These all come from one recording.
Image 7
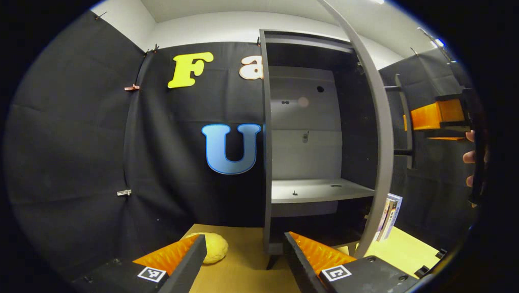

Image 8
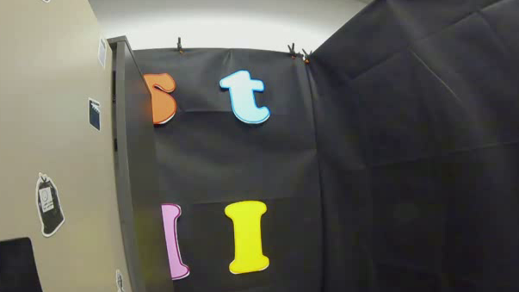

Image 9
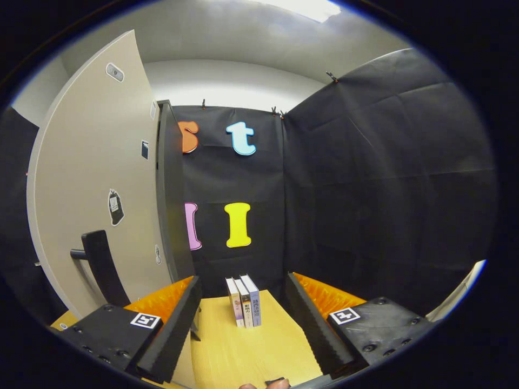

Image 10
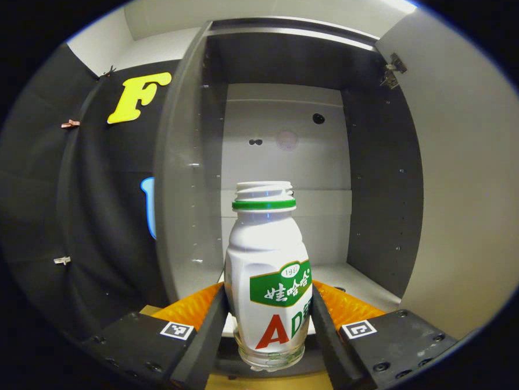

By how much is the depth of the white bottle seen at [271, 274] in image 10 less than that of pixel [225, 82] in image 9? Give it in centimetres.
100.5 centimetres
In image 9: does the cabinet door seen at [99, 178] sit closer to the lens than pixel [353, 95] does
yes
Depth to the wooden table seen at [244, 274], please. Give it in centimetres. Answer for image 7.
40.8 centimetres
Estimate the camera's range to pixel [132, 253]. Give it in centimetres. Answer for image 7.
57.7 centimetres
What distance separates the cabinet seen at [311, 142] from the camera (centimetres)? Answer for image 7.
69.0 centimetres
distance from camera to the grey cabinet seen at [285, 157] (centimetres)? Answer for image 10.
34.5 centimetres
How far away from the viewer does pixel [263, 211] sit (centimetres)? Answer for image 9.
109.3 centimetres
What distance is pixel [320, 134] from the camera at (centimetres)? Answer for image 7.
69.4 centimetres
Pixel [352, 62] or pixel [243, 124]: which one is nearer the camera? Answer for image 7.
pixel [352, 62]
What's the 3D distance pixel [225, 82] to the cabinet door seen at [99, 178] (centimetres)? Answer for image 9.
140.3 centimetres
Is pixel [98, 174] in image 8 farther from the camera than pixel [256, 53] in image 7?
no
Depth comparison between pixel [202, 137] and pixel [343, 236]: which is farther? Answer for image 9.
pixel [202, 137]
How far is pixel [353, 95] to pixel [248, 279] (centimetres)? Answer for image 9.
102.6 centimetres
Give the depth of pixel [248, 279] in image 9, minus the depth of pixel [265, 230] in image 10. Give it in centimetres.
52.7 centimetres
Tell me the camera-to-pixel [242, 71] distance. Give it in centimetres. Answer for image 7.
90.3 centimetres
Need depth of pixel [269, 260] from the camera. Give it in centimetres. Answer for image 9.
108.5 centimetres
